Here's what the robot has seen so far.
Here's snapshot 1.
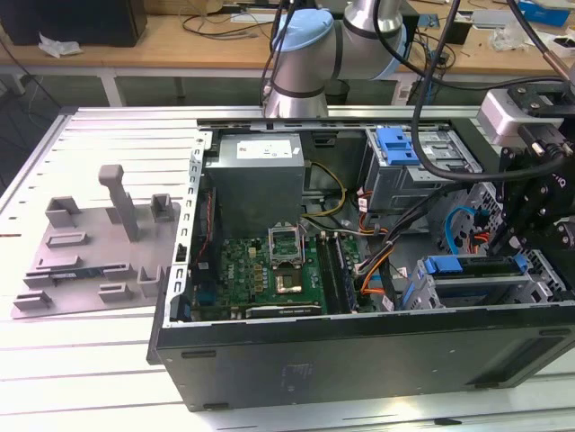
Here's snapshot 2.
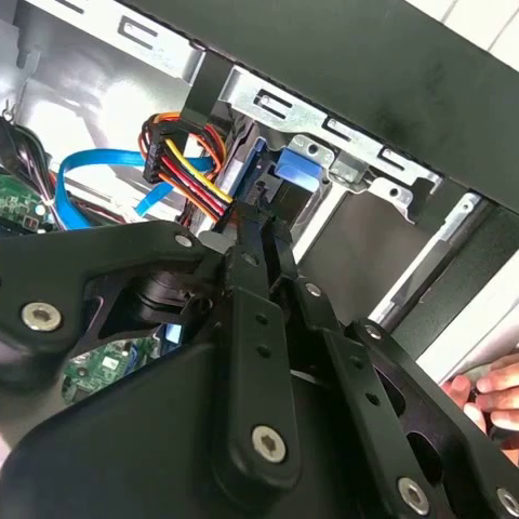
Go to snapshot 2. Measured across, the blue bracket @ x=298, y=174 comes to 1.0 centimeters.
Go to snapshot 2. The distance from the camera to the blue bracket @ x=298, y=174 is 15.7 centimeters.
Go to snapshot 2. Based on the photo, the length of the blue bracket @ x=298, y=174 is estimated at 1.8 centimeters.
